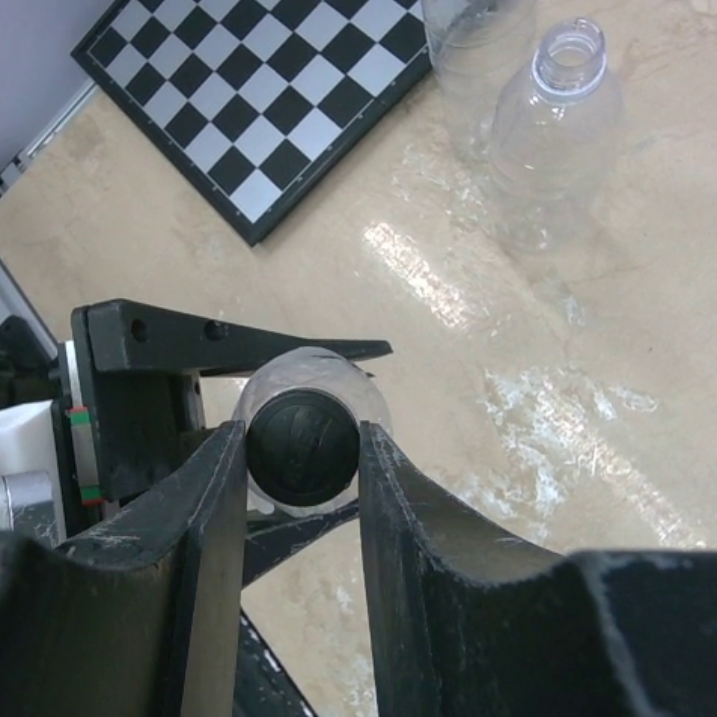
If the bottle at x=558, y=125 and the black cap at x=303, y=434 were both pushed rightward across the camera's view, which of the black cap at x=303, y=434 or the bottle at x=558, y=125 would be in the lead?
Answer: the bottle
Which of the bottle at x=558, y=125 or the black cap at x=303, y=434 survives longer if the picture is cropped downward from its top?
Answer: the black cap
Using a heat-style depth colormap where near is light and far is dark, would the black cap at x=303, y=434 or the bottle at x=558, y=125 be the darker patch? Answer the black cap at x=303, y=434 or the bottle at x=558, y=125.
Answer: the bottle
Reading this image like a line of Arabic text, which would you reach first, the bottle at x=558, y=125 or the black cap at x=303, y=434?
Answer: the bottle
In the OpenGL convention, where the camera looks down the negative z axis, which object has a z value nearer to zero, the black cap at x=303, y=434 or the bottle at x=558, y=125?
Answer: the black cap
